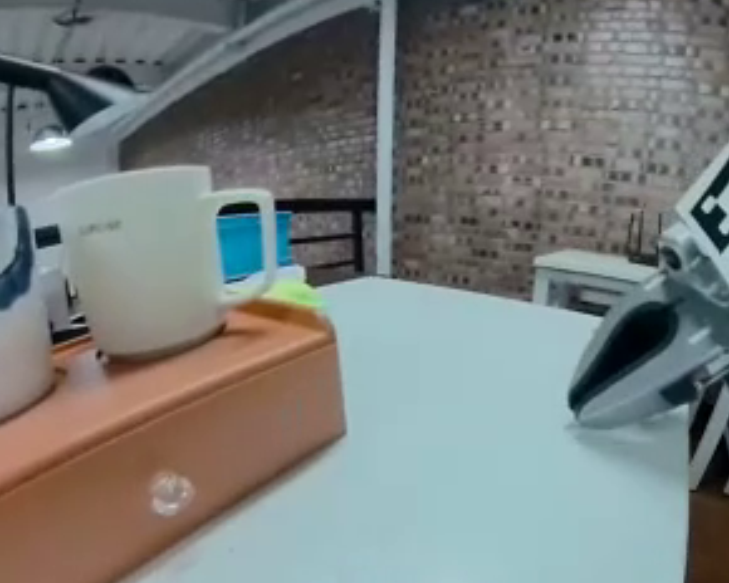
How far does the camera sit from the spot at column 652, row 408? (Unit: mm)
192
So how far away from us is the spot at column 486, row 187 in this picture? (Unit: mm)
2235
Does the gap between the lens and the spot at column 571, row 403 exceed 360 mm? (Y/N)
N
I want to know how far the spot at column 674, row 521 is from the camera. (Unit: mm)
134
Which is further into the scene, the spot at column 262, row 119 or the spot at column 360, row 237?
spot at column 262, row 119
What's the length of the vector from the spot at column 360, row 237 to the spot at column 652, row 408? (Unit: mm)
2588
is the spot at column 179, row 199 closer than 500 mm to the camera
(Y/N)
Y
